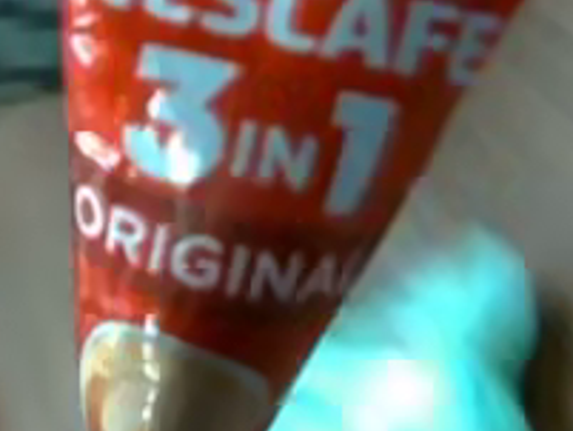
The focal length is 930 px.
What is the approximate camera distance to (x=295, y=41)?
0.212 feet

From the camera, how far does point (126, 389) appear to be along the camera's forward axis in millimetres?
71

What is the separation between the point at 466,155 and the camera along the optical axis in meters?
0.291

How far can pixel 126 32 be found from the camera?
2.62 inches

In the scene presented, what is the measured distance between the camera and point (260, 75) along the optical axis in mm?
65

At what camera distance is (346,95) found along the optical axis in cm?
6.6

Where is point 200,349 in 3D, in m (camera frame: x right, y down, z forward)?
(-0.007, 0.010, 0.071)

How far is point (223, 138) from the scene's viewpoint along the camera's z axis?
0.219ft

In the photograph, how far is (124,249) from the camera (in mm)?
70

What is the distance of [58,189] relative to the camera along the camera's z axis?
18.26 inches

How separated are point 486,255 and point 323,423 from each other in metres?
0.062

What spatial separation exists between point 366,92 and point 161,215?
0.017m

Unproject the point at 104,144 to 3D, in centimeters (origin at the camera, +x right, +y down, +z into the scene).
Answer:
(-1.4, -0.5, 6.9)

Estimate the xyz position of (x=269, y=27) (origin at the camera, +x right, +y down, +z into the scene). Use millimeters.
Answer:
(-1, -13, 64)

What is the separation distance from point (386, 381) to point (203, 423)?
184 mm
